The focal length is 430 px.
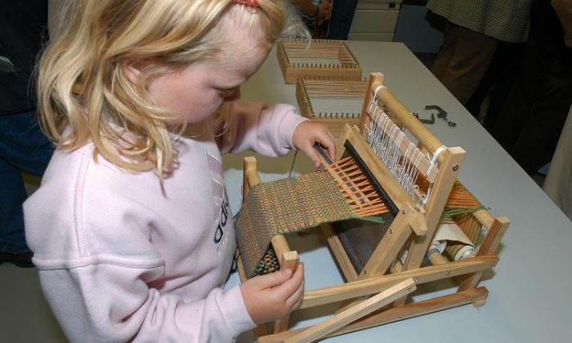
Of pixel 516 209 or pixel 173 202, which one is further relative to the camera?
pixel 516 209

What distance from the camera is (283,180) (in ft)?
2.90

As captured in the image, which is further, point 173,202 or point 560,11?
point 560,11

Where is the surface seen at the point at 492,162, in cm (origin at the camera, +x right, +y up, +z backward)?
(62, 3, -128)

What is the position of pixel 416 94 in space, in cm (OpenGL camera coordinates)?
(48, 29, -158)

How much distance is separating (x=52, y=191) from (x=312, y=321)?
0.53 meters

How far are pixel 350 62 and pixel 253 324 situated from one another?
1123 millimetres

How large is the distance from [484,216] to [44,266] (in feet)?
2.56

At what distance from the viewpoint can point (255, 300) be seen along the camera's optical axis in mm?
682

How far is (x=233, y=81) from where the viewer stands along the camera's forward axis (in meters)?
0.60

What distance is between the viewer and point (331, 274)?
36.9 inches

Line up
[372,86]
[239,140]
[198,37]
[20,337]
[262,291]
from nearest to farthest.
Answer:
[198,37] → [262,291] → [372,86] → [239,140] → [20,337]

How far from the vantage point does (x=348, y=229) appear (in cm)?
90

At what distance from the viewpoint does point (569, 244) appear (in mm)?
1043

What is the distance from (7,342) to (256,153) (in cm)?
100

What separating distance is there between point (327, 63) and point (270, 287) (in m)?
1.09

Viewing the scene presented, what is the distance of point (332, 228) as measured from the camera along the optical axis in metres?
0.94

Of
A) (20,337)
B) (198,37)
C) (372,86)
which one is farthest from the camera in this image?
(20,337)

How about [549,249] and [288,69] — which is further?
[288,69]

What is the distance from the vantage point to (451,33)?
2631 millimetres

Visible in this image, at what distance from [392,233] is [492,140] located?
808mm

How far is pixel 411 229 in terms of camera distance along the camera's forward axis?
0.74 m

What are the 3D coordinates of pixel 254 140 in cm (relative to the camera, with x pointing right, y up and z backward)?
(-8, 8, -109)
